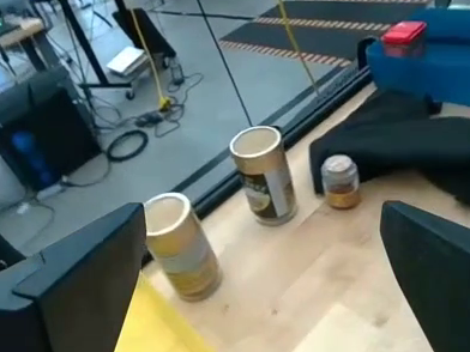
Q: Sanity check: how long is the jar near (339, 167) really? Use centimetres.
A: ~6.5 cm
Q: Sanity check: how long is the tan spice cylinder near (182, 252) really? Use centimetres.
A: ~12.4 cm
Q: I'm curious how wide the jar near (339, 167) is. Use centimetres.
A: ~4.0 cm
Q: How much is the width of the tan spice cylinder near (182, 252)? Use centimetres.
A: ~5.5 cm
